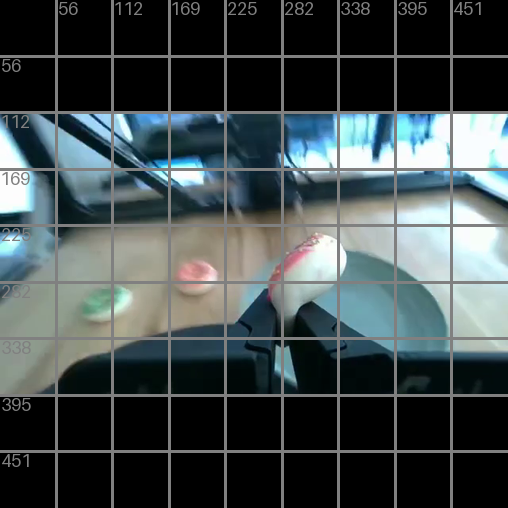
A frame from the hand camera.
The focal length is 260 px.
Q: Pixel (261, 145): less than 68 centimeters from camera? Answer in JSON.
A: {"answer": true}
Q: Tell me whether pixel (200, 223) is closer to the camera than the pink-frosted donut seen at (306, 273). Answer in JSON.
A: {"answer": false}
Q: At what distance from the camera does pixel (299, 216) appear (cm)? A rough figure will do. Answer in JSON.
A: {"answer_cm": 43}
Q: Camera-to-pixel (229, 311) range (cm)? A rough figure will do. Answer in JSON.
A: {"answer_cm": 28}
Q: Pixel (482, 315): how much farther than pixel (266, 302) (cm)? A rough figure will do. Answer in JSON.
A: {"answer_cm": 15}
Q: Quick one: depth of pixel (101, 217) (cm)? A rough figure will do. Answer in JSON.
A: {"answer_cm": 46}
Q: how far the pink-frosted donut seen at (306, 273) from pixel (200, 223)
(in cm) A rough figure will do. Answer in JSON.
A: {"answer_cm": 38}
